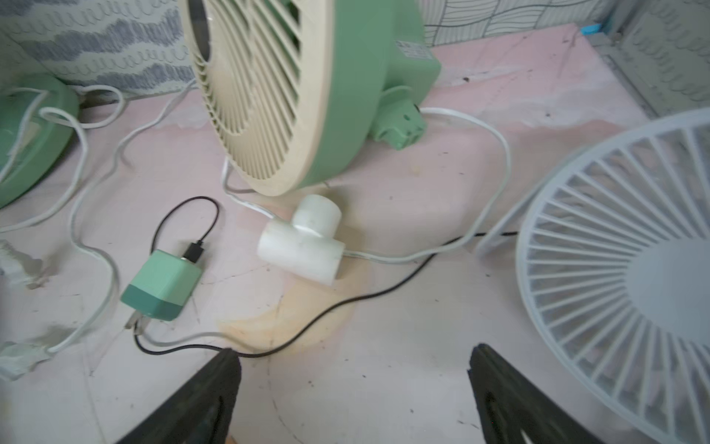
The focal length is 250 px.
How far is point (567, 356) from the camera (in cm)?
13.0
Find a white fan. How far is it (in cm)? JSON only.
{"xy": [633, 276], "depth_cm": 11.6}
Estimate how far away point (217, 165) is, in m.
0.29
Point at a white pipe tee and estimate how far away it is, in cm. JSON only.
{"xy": [303, 238], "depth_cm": 18.4}
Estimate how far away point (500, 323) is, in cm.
17.9
